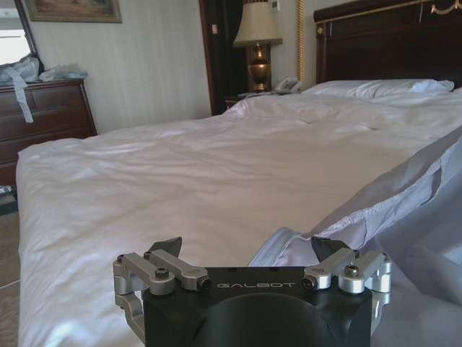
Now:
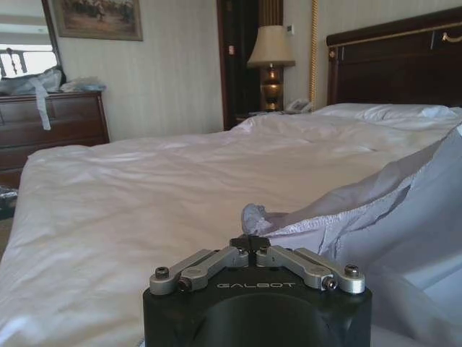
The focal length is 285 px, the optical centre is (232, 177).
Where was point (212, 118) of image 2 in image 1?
[199, 101]
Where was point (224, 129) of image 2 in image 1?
[213, 112]
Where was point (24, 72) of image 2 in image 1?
out of view
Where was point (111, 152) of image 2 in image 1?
[107, 144]
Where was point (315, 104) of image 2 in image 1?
[304, 83]
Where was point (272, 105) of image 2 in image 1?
[261, 85]
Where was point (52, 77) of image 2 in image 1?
[29, 66]
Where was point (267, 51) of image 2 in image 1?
[253, 29]
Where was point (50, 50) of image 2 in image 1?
[22, 36]
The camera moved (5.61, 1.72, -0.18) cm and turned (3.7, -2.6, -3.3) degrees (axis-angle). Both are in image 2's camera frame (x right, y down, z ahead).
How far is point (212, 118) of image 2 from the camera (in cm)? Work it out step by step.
Same point in image 1: (199, 101)
Lens distortion: small
With the camera's turn undone = (199, 101) rotated by (-3.7, 2.6, 3.3) degrees = (216, 119)
Disparity in x = 216 - 212 = 4 px, too small to triangulate
Depth ≈ 384.2 cm
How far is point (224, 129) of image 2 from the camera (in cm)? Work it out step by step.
Same point in image 1: (213, 112)
Lens distortion: small
With the camera's turn undone = (213, 112) rotated by (-3.7, 2.6, 3.3) degrees = (229, 131)
Disparity in x = 229 - 224 = 5 px, too small to triangulate
Depth ≈ 392.4 cm
